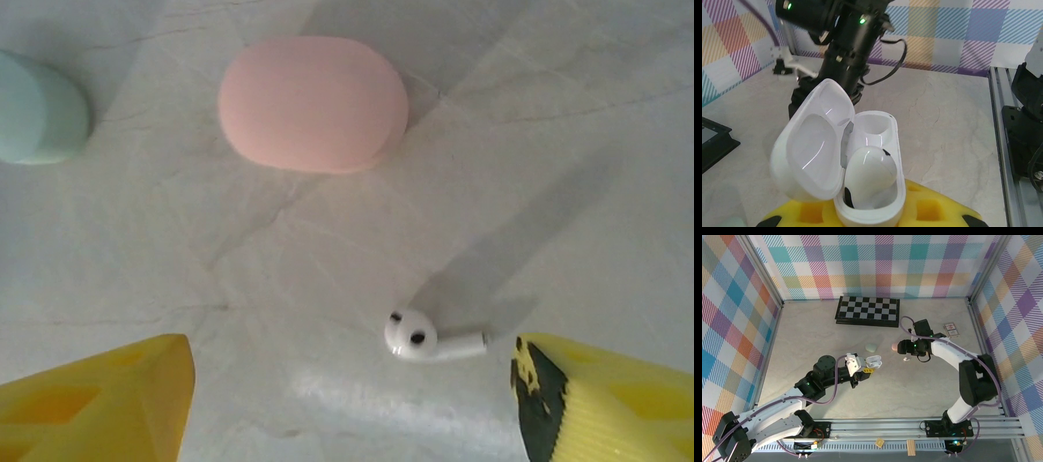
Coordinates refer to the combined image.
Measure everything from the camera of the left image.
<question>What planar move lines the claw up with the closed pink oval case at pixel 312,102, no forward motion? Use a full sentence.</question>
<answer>The planar move that aligns the end effector with the closed pink oval case at pixel 312,102 is 0.4 inches to the left and 1.4 inches up.</answer>
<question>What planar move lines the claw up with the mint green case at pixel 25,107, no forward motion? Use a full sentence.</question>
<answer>The planar move that aligns the end effector with the mint green case at pixel 25,107 is 5.0 inches to the left and 0.9 inches up.</answer>
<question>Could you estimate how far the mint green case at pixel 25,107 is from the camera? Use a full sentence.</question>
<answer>The estimated depth of the mint green case at pixel 25,107 from the camera is 7.0 inches.</answer>
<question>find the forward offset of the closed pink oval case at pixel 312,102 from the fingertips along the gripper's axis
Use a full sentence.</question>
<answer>Measured along the approach axis, the fingertips are short of the closed pink oval case at pixel 312,102 by 2.5 inches.</answer>
